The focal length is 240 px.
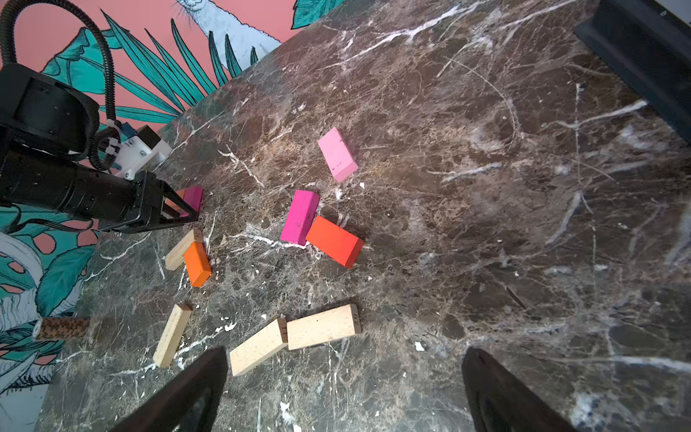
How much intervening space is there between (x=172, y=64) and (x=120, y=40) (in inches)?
3.38

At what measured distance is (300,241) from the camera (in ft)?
0.914

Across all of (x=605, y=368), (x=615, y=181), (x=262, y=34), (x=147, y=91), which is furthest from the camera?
(x=147, y=91)

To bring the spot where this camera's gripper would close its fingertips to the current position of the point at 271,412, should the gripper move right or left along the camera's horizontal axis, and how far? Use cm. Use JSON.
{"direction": "left", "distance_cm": 7.2}

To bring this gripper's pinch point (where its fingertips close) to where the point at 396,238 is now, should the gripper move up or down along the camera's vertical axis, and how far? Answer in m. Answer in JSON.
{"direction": "up", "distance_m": 0.036}

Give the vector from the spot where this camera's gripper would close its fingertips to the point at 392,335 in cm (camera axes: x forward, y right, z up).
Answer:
(11.5, 4.3, -4.1)

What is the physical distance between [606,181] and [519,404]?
0.188 meters

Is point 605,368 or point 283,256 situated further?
point 283,256

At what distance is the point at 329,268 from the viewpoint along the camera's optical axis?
0.260m

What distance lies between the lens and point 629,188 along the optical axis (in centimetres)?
16.4

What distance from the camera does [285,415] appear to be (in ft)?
0.774

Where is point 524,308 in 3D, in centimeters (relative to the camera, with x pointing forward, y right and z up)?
(17.3, 13.0, -5.7)

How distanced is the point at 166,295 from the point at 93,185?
187 millimetres

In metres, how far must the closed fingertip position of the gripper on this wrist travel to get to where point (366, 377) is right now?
0.140

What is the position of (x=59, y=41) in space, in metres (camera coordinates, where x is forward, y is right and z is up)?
(0.477, -0.557, 0.332)

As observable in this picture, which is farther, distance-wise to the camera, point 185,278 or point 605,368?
point 185,278

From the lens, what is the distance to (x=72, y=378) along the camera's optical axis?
1.548 ft

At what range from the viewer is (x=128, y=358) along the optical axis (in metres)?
0.398

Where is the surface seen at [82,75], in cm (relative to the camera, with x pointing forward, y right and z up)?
(53.8, -57.7, 30.4)

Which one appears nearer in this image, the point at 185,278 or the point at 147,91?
the point at 185,278

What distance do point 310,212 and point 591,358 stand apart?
0.824 feet

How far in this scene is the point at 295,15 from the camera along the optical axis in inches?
17.64

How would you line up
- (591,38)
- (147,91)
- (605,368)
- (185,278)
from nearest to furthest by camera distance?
1. (605,368)
2. (591,38)
3. (185,278)
4. (147,91)

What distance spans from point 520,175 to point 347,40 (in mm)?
305

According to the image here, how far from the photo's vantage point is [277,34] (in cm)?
47.6

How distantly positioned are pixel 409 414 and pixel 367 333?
6.2 centimetres

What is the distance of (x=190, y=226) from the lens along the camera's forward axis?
0.422m
